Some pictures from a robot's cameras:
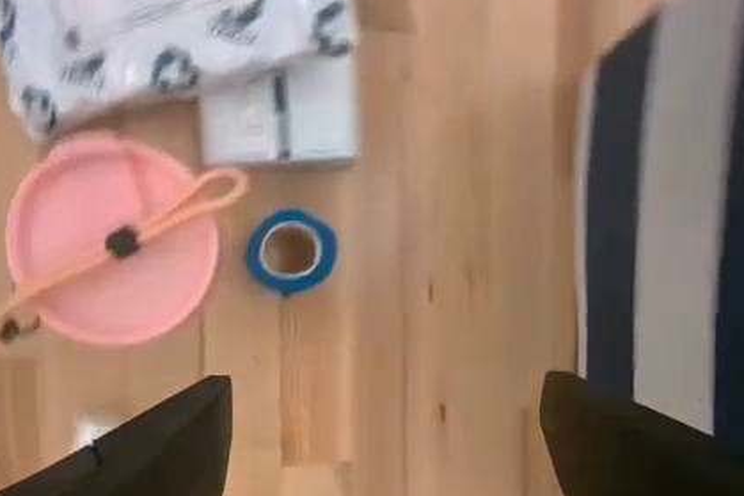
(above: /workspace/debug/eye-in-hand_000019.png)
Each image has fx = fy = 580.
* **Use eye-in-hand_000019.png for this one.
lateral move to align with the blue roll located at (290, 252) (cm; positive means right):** -3.5
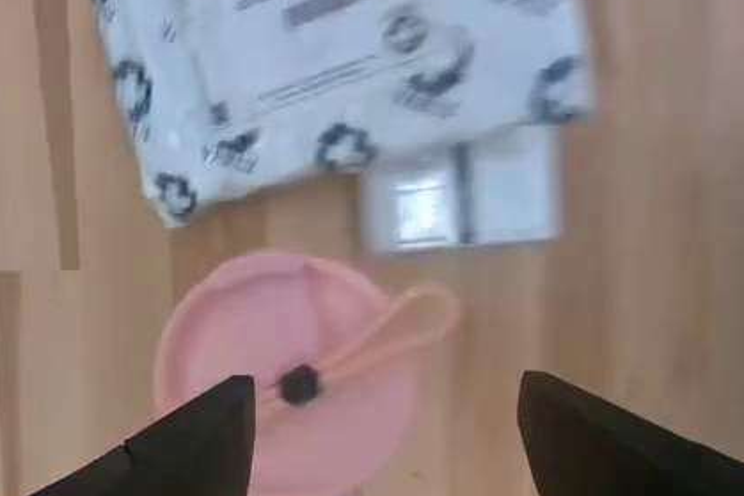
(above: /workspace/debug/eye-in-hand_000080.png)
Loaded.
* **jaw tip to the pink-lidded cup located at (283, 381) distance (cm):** 8.3
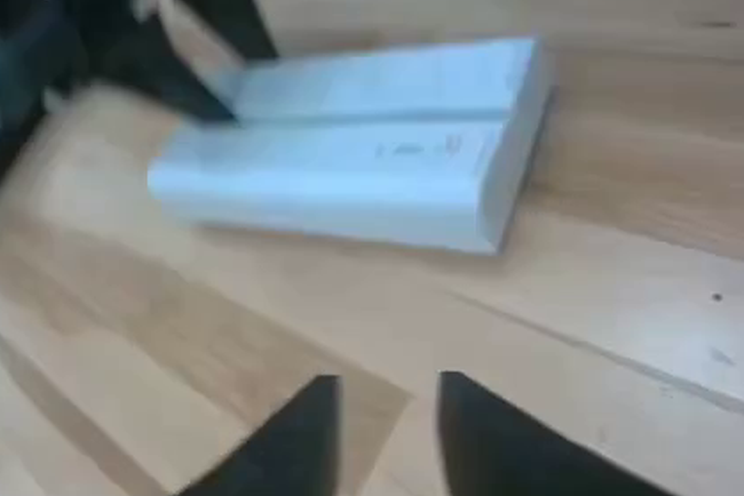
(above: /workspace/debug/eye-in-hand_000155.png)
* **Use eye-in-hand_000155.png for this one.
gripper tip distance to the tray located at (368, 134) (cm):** 15.8
